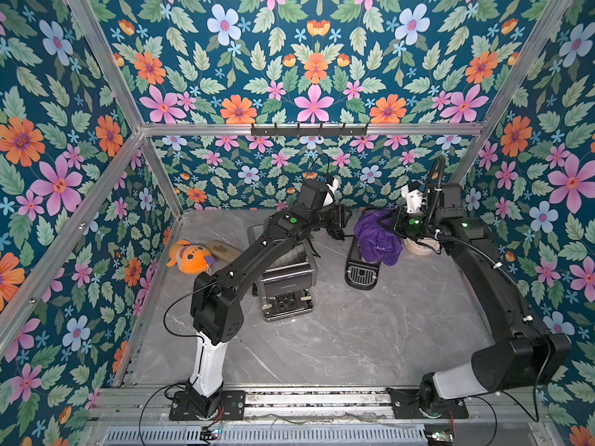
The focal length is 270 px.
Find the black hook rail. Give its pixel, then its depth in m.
(321, 131), 0.933 m
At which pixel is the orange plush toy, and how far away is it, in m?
(194, 259), 0.956 m
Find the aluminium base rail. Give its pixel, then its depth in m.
(495, 416), 0.689 m
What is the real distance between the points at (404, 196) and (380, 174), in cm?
43.1
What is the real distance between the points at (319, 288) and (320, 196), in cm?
44.9
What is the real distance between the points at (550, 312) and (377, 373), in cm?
49.6
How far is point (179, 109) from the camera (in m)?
0.906
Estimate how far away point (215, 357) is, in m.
0.581
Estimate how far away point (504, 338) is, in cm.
43.5
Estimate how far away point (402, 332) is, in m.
0.885
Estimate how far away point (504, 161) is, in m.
0.885
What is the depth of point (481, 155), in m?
0.992
